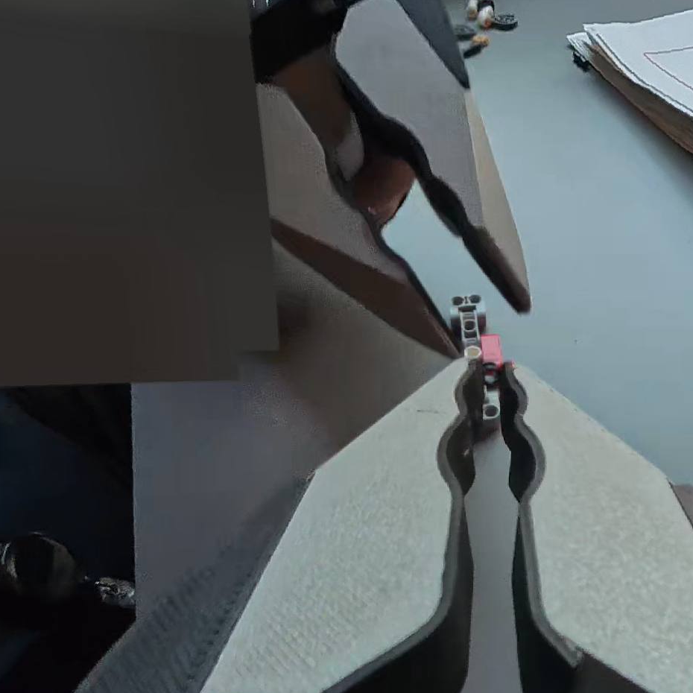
### Depth reading at the spot at pixel (130, 596), in meters? Reply in plain English.
Around 0.277 meters.

### Depth reading at the spot at pixel (646, 666), in meters? Reply in plain English.
Around 0.057 meters.

### Depth reading at the spot at pixel (171, 475), in meters? Reply in plain English.
Around 0.259 meters.

### Depth reading at the spot at pixel (220, 665), in meters? Reply in plain English.
Around 0.069 meters.

